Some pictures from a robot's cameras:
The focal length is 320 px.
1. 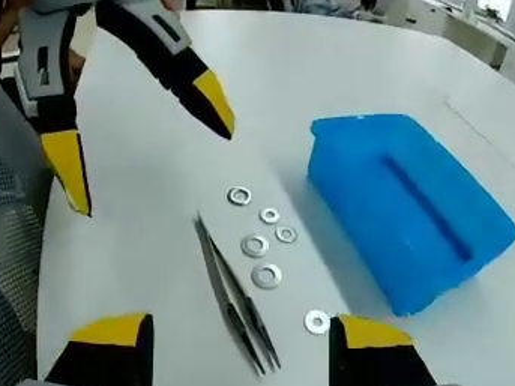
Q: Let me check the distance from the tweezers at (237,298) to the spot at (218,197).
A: 89 millimetres
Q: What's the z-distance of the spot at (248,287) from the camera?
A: 199 millimetres
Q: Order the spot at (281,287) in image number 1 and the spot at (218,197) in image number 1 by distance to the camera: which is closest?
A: The spot at (281,287) in image number 1
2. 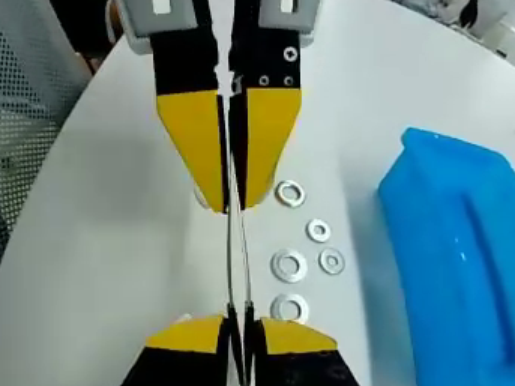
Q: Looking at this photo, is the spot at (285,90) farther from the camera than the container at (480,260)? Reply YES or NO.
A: NO
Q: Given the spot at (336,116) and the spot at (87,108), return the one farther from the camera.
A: The spot at (336,116)
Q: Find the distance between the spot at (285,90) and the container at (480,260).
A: 207 millimetres
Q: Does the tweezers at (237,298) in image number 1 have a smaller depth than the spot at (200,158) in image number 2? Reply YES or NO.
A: NO
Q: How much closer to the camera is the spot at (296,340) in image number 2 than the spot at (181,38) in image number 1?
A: 103 millimetres
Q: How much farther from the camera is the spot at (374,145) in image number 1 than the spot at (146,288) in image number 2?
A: 155 millimetres
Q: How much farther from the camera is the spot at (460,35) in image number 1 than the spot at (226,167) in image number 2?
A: 2207 millimetres
